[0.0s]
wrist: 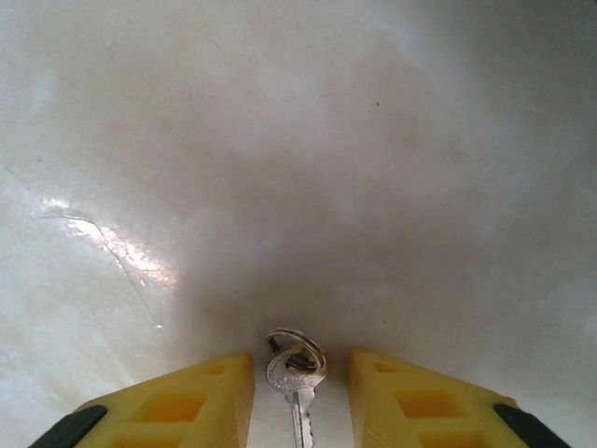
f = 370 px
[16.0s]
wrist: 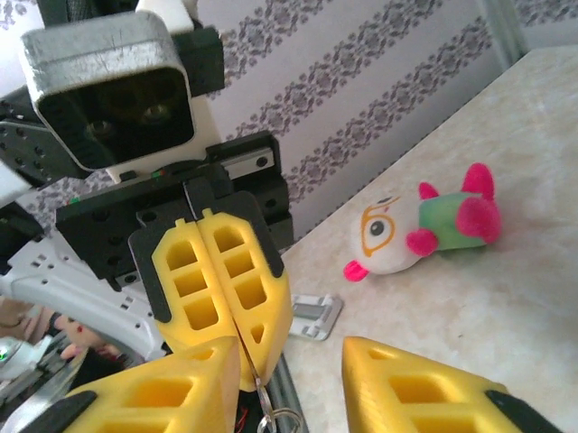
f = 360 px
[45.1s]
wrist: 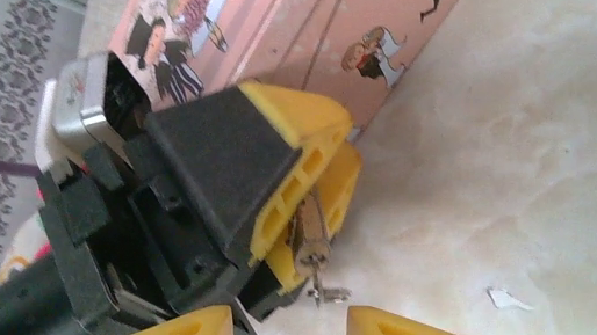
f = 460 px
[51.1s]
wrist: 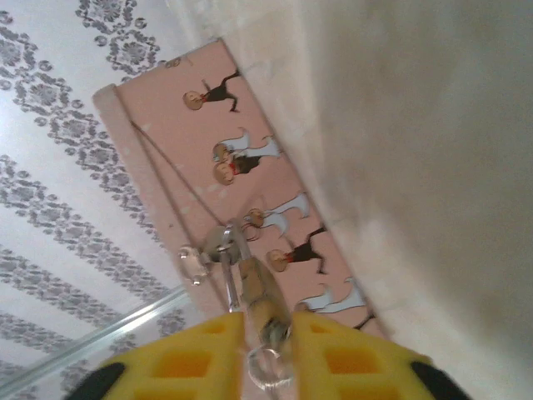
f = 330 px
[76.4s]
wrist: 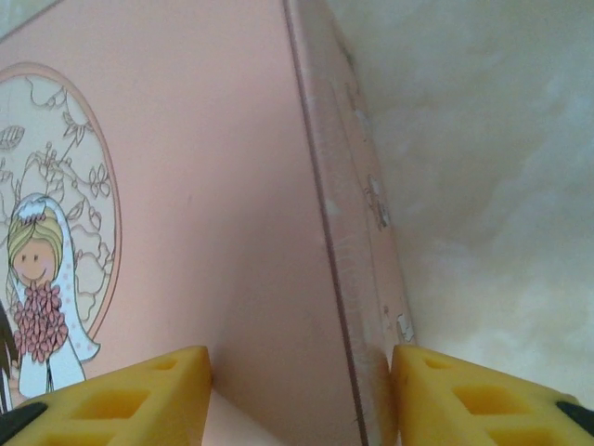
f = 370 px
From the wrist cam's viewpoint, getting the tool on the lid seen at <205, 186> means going up.
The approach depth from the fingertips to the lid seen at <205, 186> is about 0.9 in.
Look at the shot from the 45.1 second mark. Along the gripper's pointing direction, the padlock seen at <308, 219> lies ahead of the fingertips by 2.6 in.
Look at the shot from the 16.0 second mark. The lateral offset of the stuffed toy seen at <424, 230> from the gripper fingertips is 6.5 in right.
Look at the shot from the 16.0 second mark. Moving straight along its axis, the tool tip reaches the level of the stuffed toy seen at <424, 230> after 12.2 in.
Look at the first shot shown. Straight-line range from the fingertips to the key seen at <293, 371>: 0.1 in.
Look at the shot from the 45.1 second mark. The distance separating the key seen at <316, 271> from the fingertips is 2.8 in.
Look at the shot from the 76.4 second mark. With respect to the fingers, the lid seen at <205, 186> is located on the left.
